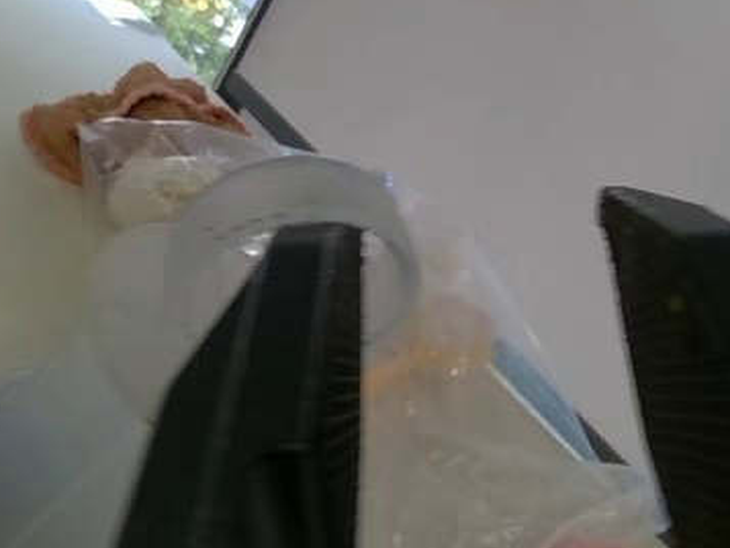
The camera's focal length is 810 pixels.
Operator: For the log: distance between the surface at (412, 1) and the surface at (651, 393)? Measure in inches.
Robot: 27.9 inches
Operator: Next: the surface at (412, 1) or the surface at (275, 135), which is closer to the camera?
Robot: the surface at (412, 1)
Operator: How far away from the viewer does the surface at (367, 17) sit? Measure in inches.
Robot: 30.3 inches
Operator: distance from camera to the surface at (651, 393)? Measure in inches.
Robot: 3.3 inches
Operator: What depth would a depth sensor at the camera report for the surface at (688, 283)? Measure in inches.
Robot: 2.9 inches
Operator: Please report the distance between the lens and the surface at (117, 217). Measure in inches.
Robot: 19.7 inches
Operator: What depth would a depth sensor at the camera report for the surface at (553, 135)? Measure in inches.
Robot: 26.1 inches
